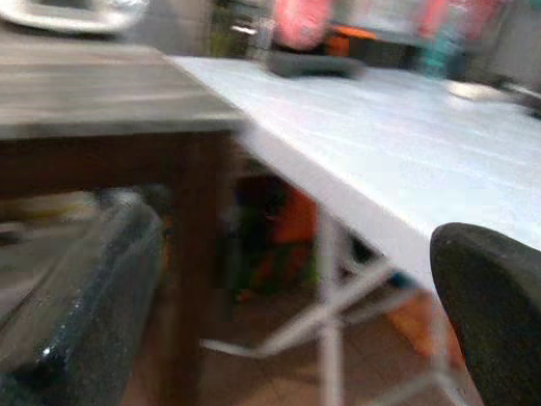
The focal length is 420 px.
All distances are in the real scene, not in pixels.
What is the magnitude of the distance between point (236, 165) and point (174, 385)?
45.9 cm

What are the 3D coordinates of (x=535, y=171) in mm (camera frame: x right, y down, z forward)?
(324, -38, 515)

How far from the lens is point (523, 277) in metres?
0.071

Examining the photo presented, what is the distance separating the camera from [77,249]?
0.075 metres

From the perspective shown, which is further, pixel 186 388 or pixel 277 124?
pixel 186 388

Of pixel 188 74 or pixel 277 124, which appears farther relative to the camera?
pixel 188 74

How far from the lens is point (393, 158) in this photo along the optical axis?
1.534 feet

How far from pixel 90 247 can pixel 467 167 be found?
48.8 centimetres

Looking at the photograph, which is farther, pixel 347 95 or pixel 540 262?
pixel 347 95

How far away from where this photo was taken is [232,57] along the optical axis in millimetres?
954

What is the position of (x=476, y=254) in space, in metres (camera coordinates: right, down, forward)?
(0.041, 0.010, 0.083)

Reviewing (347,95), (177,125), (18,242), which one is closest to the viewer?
(177,125)

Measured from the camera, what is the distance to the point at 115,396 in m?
0.074

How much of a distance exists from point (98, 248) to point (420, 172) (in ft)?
1.360

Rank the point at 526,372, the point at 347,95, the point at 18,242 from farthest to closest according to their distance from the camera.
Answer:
the point at 18,242 → the point at 347,95 → the point at 526,372

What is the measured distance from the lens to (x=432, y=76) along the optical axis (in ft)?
3.427

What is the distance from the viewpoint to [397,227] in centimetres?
34.4

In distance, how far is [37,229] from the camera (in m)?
0.913

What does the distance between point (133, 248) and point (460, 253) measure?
0.218 ft

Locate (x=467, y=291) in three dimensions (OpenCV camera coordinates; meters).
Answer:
(0.040, 0.018, 0.086)

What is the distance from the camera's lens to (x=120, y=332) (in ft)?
0.242

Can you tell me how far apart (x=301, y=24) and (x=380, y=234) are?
571 mm

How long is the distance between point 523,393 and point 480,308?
0.054 feet
